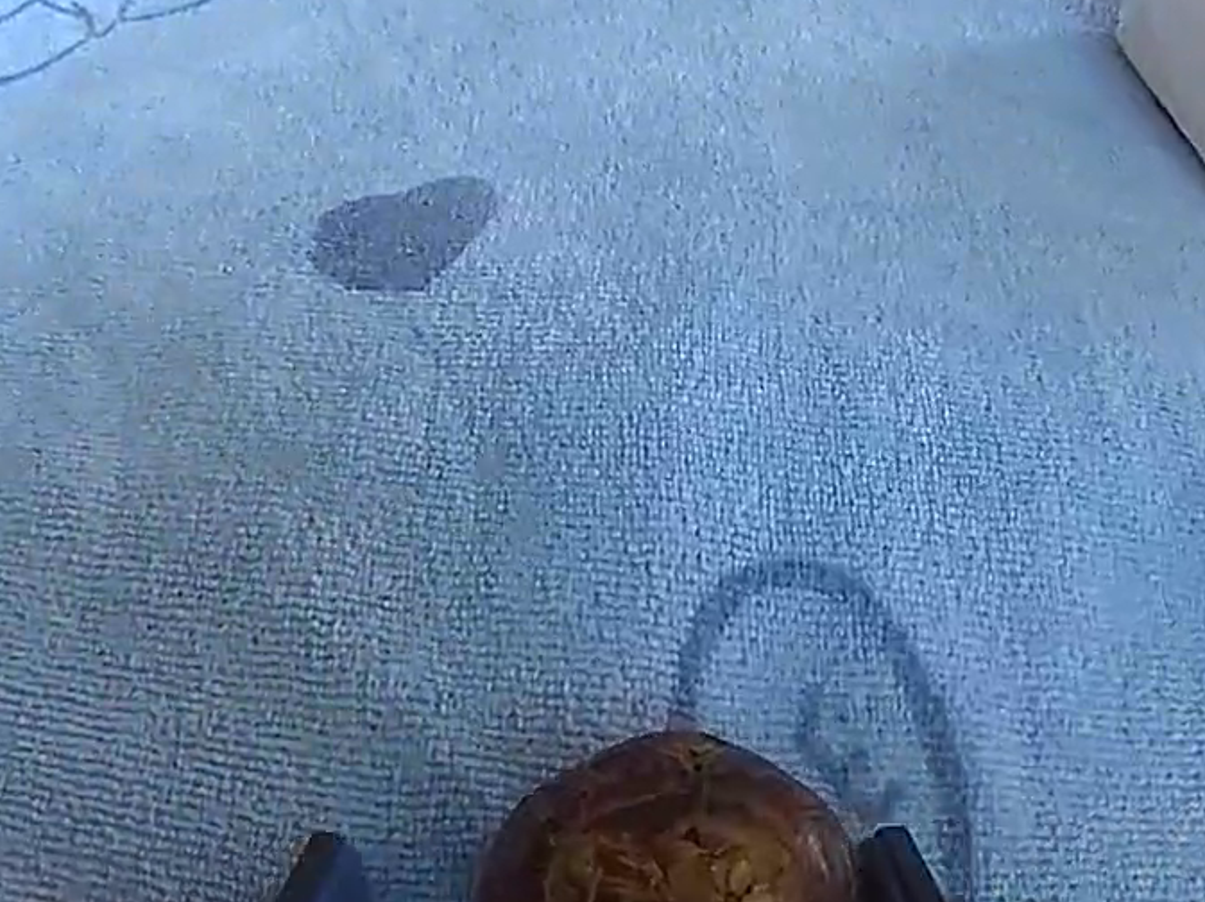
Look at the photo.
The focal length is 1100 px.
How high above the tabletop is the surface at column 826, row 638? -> 0 mm.
